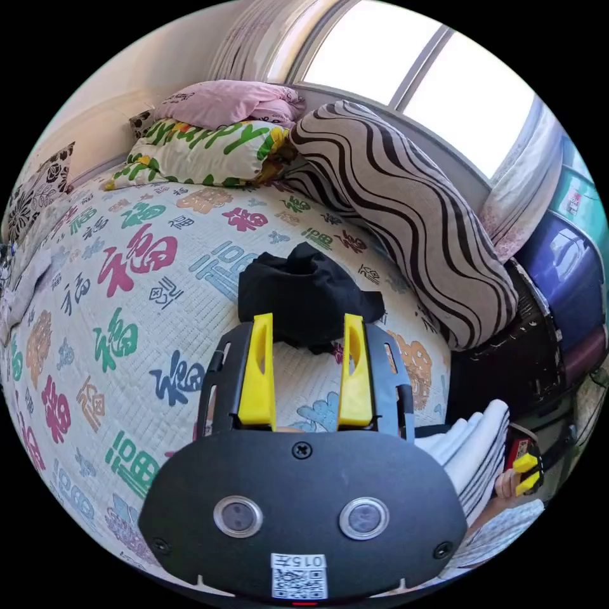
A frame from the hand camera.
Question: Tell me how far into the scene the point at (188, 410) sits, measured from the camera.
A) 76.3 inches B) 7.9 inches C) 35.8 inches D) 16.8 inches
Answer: B

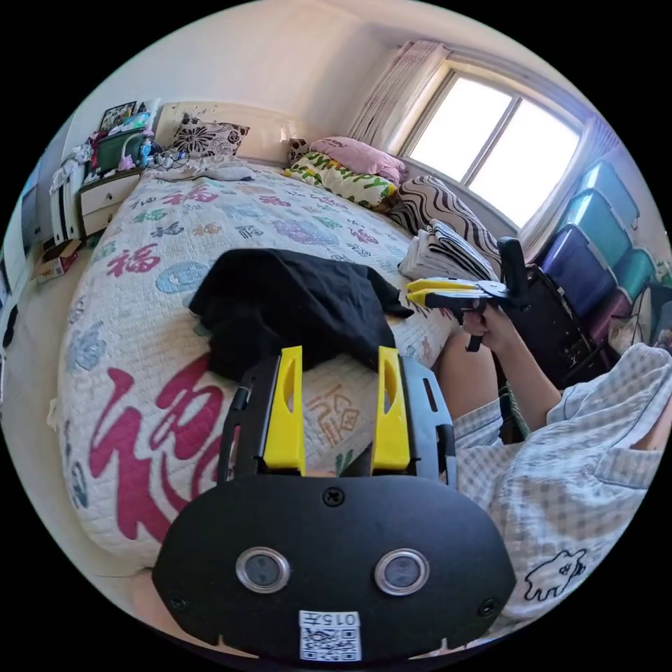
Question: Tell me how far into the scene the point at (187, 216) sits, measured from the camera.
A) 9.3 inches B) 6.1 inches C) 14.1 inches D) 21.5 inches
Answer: C

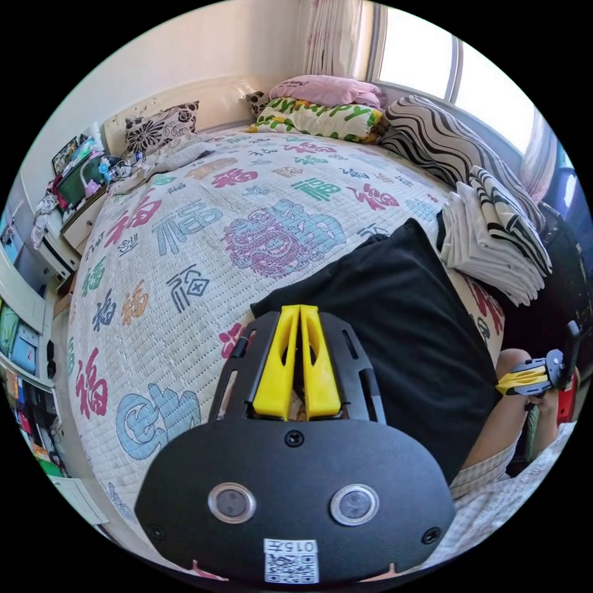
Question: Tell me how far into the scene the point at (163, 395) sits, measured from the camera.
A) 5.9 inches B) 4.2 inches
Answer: A

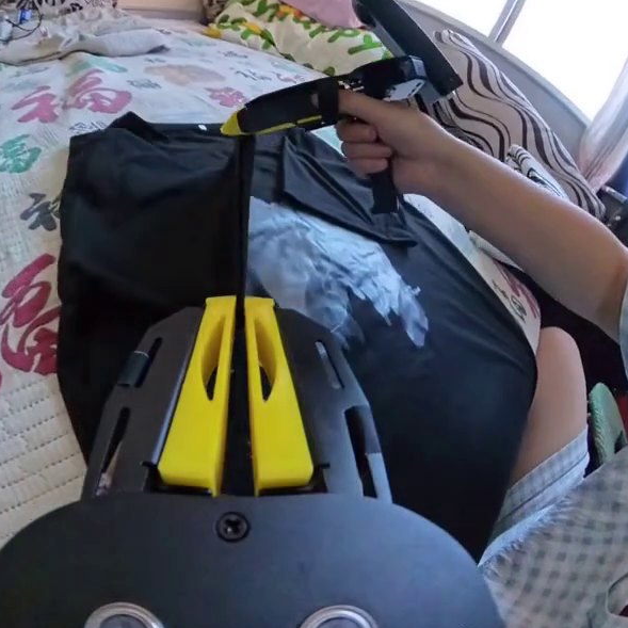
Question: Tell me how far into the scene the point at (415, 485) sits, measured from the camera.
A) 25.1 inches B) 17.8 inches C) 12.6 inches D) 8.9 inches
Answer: D

